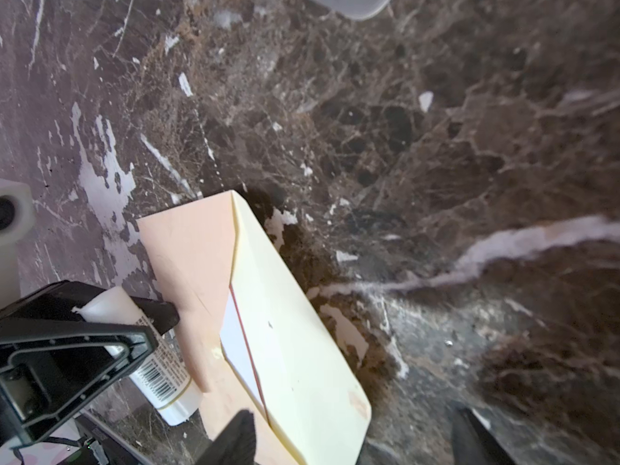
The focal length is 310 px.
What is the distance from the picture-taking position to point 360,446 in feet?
0.466

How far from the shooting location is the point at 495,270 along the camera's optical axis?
0.086 metres

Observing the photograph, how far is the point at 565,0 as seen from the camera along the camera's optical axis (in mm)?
61

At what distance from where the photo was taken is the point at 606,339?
0.072 meters

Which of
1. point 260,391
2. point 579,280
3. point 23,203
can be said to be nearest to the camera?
point 579,280

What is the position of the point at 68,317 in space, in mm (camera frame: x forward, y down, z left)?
(224, 50, 151)

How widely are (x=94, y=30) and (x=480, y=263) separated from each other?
24.3cm

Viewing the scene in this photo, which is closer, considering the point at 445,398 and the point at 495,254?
the point at 495,254

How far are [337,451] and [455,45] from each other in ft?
0.542

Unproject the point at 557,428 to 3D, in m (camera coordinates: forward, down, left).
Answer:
(0.086, 0.055, -0.074)

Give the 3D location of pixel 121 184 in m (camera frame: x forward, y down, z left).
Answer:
(0.234, -0.032, 0.127)

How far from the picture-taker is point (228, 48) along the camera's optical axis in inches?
5.23

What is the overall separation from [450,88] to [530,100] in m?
0.020

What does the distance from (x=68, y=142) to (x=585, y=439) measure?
0.354 metres

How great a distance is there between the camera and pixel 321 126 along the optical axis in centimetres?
11.3

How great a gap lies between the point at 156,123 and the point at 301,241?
11.3 centimetres

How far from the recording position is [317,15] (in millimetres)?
102

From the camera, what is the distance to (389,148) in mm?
98

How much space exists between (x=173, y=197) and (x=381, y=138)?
0.454ft

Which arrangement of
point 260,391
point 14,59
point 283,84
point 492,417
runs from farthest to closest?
1. point 14,59
2. point 260,391
3. point 283,84
4. point 492,417

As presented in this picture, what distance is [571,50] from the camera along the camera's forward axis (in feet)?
0.205

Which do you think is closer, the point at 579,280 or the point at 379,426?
the point at 579,280

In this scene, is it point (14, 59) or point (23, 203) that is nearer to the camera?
point (23, 203)
